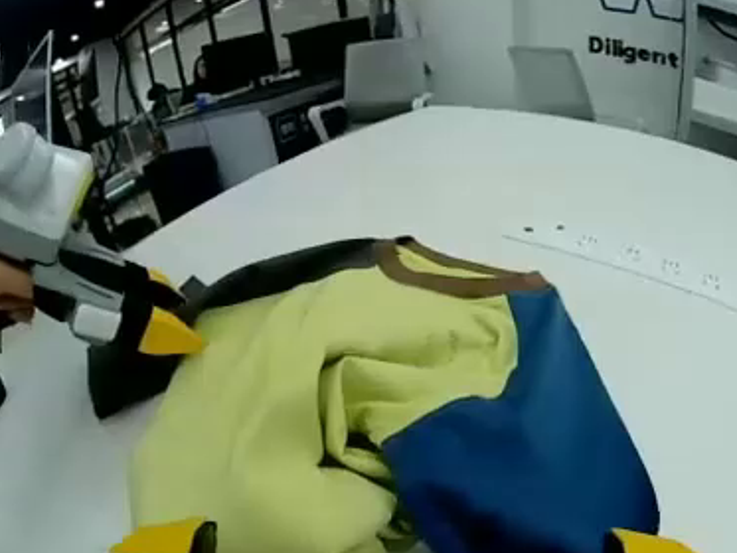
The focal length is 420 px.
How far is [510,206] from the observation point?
441 mm

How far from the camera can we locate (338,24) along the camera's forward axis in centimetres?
288.0

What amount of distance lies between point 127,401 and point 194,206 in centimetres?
243.3

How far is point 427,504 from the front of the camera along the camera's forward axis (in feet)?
0.484

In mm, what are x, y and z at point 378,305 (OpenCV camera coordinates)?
(7, 22, 312)

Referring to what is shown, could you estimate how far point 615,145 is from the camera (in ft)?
2.085

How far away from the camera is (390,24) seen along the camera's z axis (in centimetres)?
214.5

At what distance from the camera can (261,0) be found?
3.500 meters

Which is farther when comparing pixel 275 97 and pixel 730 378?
pixel 275 97

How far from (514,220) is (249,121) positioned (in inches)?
75.35

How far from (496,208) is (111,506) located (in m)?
0.444

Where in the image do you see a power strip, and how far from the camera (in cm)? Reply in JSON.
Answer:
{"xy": [649, 267], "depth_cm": 31.2}

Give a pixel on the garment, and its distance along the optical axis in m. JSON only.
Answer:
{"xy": [396, 441], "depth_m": 0.167}

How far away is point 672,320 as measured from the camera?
0.825ft

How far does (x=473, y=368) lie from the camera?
0.791 feet

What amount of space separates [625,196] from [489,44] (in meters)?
2.054

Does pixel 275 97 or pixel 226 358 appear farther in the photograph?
pixel 275 97

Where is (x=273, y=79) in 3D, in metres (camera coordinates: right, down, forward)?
(-0.692, -1.437, 2.725)

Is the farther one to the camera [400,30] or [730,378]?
[400,30]
